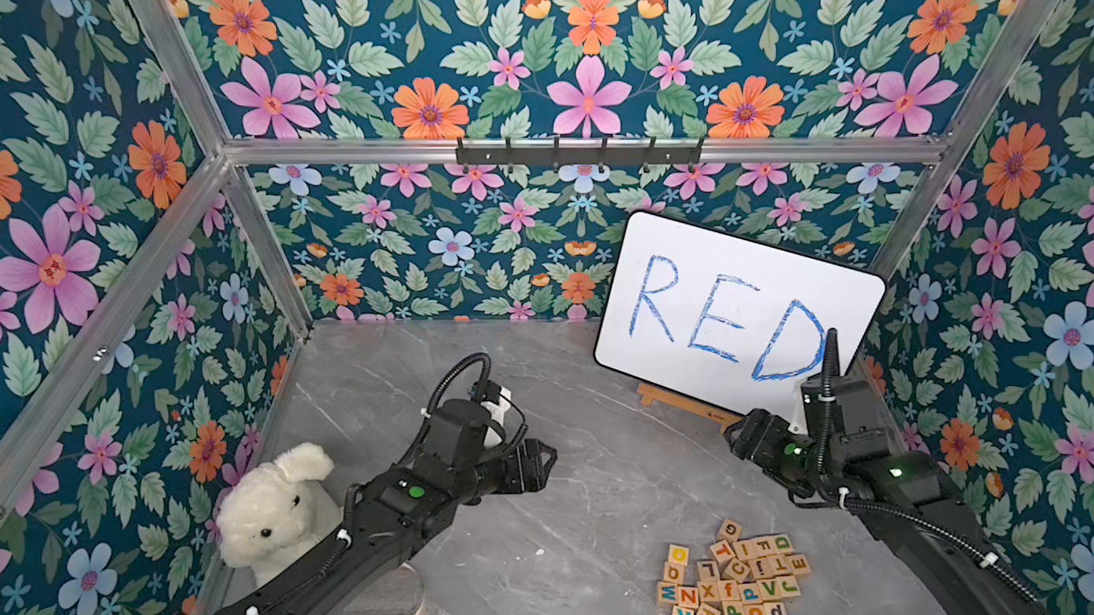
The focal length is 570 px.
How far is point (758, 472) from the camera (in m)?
1.01
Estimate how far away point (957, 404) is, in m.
0.96
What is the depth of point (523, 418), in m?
0.68
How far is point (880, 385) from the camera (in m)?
1.18
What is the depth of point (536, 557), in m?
0.91
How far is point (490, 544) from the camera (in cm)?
92.6
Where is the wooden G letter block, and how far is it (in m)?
(731, 528), 0.906 m
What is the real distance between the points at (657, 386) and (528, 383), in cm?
24.9
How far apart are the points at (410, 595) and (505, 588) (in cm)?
14.6
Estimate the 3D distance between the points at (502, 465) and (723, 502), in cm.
44.6
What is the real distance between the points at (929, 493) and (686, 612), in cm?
41.4
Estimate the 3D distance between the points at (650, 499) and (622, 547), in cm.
10.1
